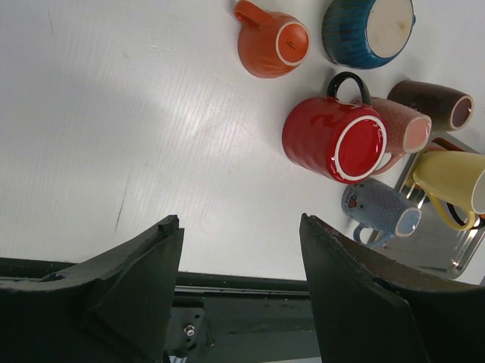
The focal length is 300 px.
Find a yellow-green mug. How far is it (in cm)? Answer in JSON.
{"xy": [450, 177], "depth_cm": 42.3}
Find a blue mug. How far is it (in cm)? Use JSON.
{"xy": [366, 33], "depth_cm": 28.8}
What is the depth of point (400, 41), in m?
0.308
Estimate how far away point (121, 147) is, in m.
0.289
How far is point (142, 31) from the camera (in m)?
0.263
